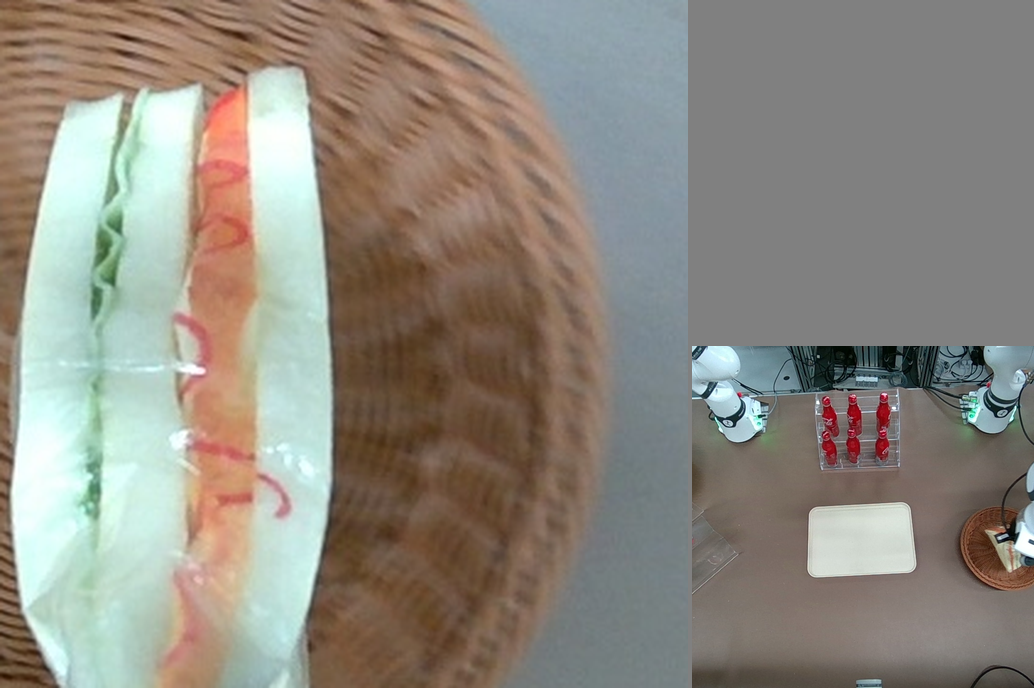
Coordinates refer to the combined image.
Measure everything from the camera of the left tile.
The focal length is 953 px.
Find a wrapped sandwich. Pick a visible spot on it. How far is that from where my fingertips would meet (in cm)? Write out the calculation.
Where the fingertips would meet: at (168, 672), depth ≈ 16.3 cm
Wrapped sandwich: at (175, 429), depth ≈ 13.7 cm
Ahead = object depth - fingertip depth = 13.7 - 16.3 = -2.6 cm
Right of the fingertips ≈ 0.3 cm
Down from the fingertips ≈ -4.3 cm
Total distance = sqrt(ahead^2 + right^2 + down^2) = sqrt((-2.6)^2 + 0.3^2 + (-4.3)^2) = 5.0 cm
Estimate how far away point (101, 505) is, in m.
0.134
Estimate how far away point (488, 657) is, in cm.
26.2
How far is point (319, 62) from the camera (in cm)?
26.0
